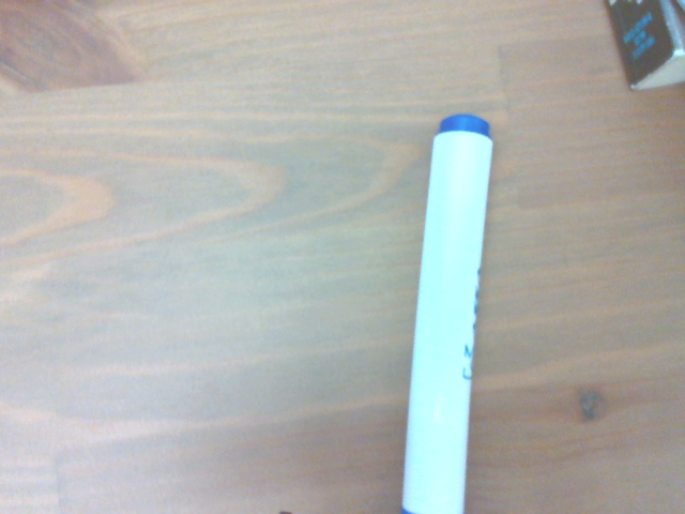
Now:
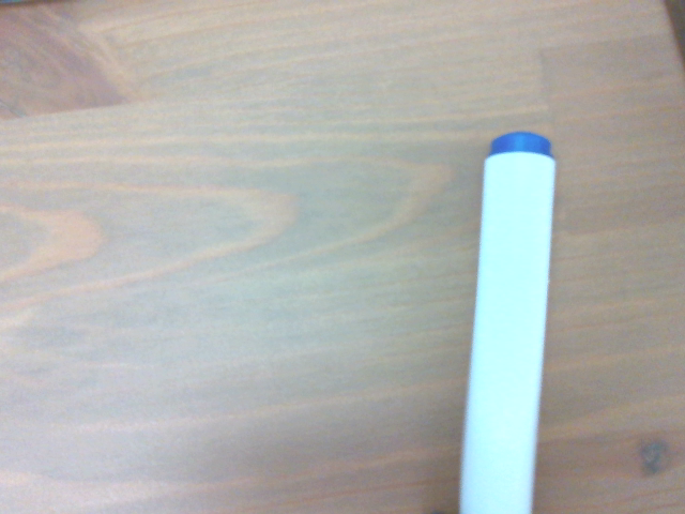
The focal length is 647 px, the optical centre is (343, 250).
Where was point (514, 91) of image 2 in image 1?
[477, 82]
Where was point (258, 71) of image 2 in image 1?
[252, 57]
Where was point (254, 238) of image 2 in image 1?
[247, 205]
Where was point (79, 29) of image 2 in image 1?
[97, 15]
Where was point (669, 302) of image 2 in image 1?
[604, 268]
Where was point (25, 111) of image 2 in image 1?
[43, 87]
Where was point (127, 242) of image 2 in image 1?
[135, 206]
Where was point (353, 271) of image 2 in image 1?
[334, 236]
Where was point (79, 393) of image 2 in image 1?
[92, 337]
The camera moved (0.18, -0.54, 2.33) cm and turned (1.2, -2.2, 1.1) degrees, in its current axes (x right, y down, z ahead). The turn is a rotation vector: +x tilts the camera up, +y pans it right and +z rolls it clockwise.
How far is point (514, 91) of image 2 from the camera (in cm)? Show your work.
Same point in image 1: (477, 82)
Lens distortion: small
Without the rotation = (477, 82) rotated by (-1.2, 2.2, -1.1) degrees = (499, 92)
Parallax in x = 499 − 514 = -15 px
Pixels from centre = 499 − 343 = 156 px
Depth = (focal length × move right − pixels from centre × move ahead) ÷ parallax = (647 × 0.18 − 156 × 2.33) ÷ (-15) = (116.46 − 363.48) ÷ (-15) = -247.02 ÷ (-15) = 16.5 cm
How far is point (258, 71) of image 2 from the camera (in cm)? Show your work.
Same point in image 1: (252, 57)
Lens distortion: small
Without the rotation = (252, 57) rotated by (-1.2, 2.2, -1.1) degrees = (274, 74)
Parallax in x = 274 − 258 = 16 px
Pixels from centre = 274 − 343 = -69 px
Depth = (focal length × move right − pixels from centre × move ahead) ÷ parallax = (647 × 0.18 − (-69) × 2.33) ÷ 16 = (116.46 − (-160.77)) ÷ 16 = 277.23 ÷ 16 = 17.3 cm
